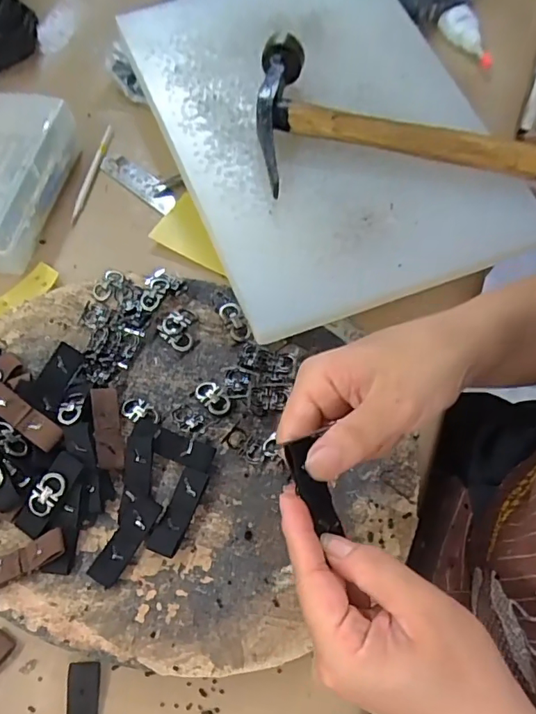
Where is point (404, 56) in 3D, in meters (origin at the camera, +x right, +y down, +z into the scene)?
(0.128, -0.268, 0.561)

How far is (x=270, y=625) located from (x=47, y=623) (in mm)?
143

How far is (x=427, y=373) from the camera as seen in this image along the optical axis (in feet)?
0.802

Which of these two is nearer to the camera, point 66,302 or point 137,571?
point 137,571

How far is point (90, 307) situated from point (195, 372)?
106 millimetres

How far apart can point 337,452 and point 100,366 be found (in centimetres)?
22.8

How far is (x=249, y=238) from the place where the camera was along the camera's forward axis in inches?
16.56

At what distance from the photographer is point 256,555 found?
1.003 ft

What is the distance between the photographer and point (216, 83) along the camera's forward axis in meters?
0.516

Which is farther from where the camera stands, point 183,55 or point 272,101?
point 183,55

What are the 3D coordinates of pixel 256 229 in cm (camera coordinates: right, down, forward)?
(-1.1, -9.1, 42.7)

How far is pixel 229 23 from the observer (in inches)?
22.45

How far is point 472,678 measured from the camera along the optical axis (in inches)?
6.86

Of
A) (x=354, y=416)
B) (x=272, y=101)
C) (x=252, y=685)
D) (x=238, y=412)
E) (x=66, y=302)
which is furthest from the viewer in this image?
(x=272, y=101)

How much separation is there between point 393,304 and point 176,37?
1.098 ft

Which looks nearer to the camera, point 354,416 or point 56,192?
point 354,416

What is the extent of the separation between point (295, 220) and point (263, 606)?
11.74 inches

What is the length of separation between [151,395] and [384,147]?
28.1 centimetres

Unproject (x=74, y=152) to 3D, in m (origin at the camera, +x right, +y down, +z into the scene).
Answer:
(-0.191, -0.185, 0.541)

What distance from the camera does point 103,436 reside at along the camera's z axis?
0.345 metres

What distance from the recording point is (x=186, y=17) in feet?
1.843

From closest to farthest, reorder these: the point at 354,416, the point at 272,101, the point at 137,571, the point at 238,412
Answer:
the point at 354,416, the point at 137,571, the point at 238,412, the point at 272,101

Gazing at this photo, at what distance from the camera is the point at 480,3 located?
63.9 cm
